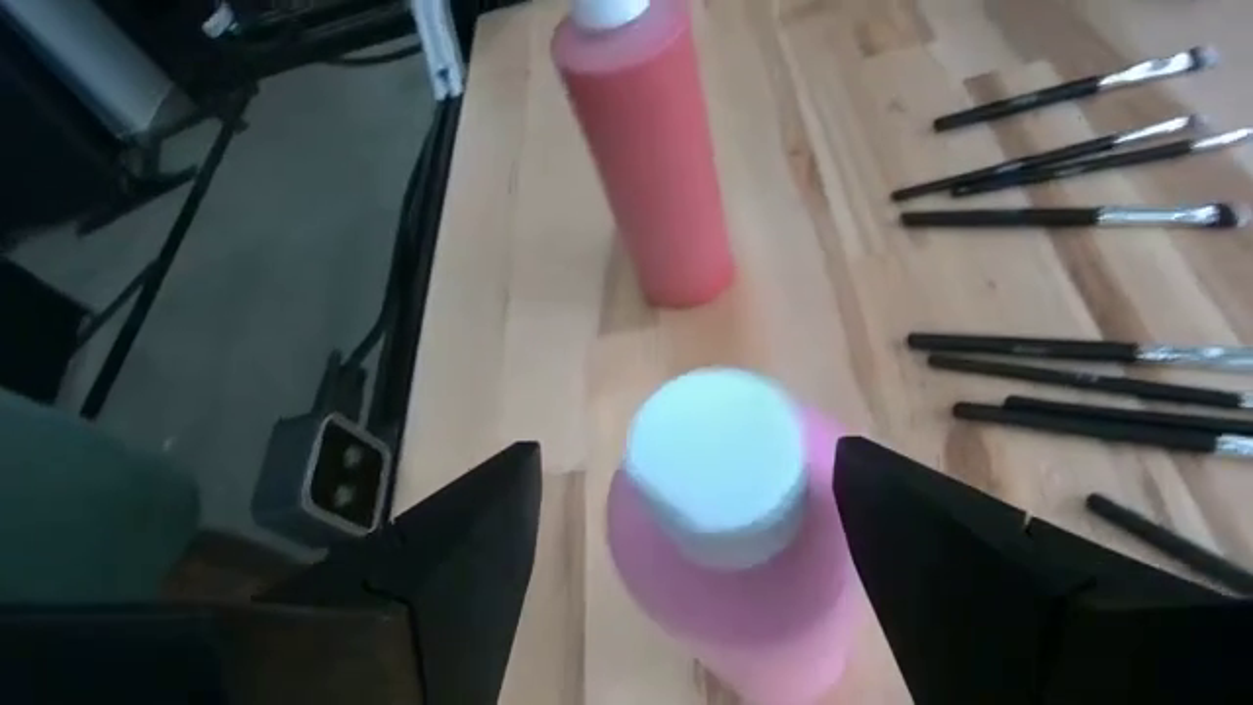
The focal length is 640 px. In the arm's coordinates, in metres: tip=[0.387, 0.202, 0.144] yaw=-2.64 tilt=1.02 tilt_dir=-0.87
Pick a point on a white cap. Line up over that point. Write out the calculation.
White cap: pixel (715, 443)
Where the gripper would land: (706, 469)
Offset right in the image ≈ 0.002 m
Offset up in the image ≈ 0.005 m
Image right, in the arm's axes = (cos(yaw), sin(yaw)) = (cos(-2.64), sin(-2.64)) = (-0.877, -0.481)
Image up, in the arm's axes = (-sin(yaw), cos(yaw)) = (0.481, -0.877)
Move = offset right · image right + offset up · image up = 0.002 · (-0.877, -0.481) + 0.005 · (0.481, -0.877) = (0.001, -0.005) m
New position = tip + move = (0.387, 0.202) + (0.001, -0.005) = (0.388, 0.197) m
Distance to move = √(0.001² + (-0.005)²) = 0.005 m
Lined up already (within 0.02 m)? 0.005 < 0.02, so yes
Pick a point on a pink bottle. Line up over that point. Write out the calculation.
Pink bottle: pixel (623, 49)
Where the gripper would land: (706, 469)
Offset right in the image ≈ -0.020 m
Offset up in the image ≈ 0.155 m
Image right, in the arm's axes = (cos(yaw), sin(yaw)) = (cos(-2.64), sin(-2.64)) = (-0.877, -0.481)
Image up, in the arm's axes = (-sin(yaw), cos(yaw)) = (0.481, -0.877)
Move = offset right · image right + offset up · image up = -0.020 · (-0.877, -0.481) + 0.155 · (0.481, -0.877) = (0.092, -0.126) m
New position = tip + move = (0.387, 0.202) + (0.092, -0.126) = (0.479, 0.076) m
Distance to move = √(0.092² + (-0.126)²) = 0.156 m
Lined up already (within 0.02 m)? 0.156 ≥ 0.02, so no
